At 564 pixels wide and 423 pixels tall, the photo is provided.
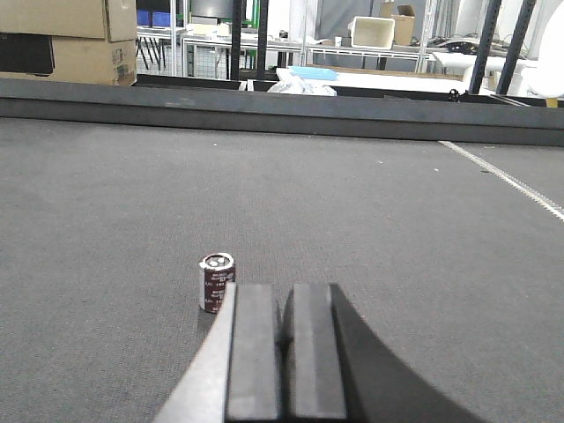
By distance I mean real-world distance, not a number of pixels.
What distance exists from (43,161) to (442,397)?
720 mm

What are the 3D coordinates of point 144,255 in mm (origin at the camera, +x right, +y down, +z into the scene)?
(-138, 58, 448)

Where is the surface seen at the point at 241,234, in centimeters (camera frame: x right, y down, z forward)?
(-4.5, 4.2, 50.3)

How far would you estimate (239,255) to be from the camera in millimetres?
460

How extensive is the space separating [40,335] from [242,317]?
298mm

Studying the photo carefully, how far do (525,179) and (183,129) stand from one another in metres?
0.654

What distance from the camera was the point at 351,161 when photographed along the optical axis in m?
0.785

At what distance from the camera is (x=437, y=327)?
374mm

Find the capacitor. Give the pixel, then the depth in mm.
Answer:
(216,282), 367 mm

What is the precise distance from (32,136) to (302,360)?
2.771ft

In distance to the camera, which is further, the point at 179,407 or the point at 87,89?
the point at 87,89

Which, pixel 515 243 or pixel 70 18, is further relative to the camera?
pixel 70 18

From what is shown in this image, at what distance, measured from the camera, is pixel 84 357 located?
0.312 metres

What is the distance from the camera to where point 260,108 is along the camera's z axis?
914mm

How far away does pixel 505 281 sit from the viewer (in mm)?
451

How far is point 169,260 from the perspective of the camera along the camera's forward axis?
0.440 metres

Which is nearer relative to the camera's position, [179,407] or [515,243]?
[179,407]

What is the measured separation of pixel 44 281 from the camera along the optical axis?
1.290ft
